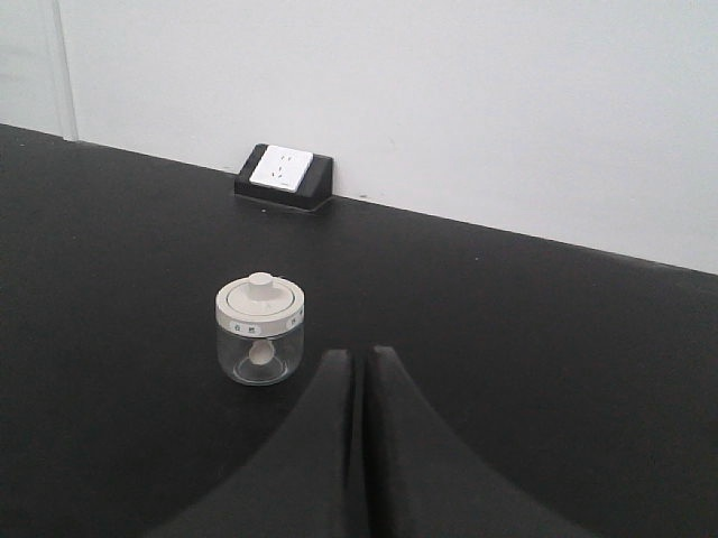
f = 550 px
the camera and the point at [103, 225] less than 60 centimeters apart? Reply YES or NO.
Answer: NO.
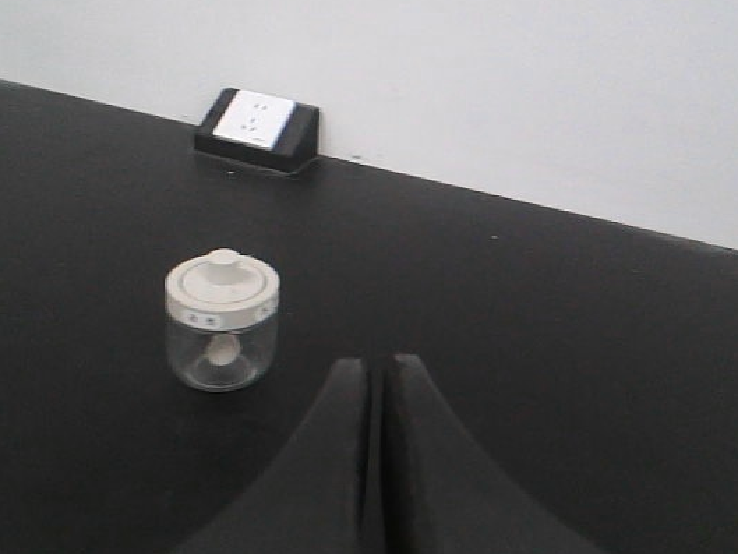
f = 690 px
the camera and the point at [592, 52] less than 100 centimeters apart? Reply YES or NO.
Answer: YES.
